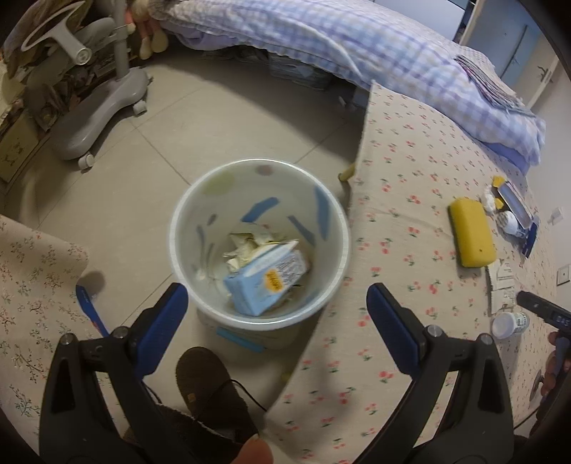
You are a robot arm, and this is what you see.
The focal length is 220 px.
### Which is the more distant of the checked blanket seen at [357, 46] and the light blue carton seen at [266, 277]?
checked blanket

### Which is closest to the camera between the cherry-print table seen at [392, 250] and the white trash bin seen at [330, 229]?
cherry-print table

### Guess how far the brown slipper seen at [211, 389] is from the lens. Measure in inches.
12.3

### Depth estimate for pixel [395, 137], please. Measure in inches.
11.2

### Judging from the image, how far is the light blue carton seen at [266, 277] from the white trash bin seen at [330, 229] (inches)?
3.6

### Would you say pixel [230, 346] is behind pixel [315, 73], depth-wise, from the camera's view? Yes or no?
No.

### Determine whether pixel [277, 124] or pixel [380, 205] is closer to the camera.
pixel [380, 205]

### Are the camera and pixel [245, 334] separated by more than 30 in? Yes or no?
No.

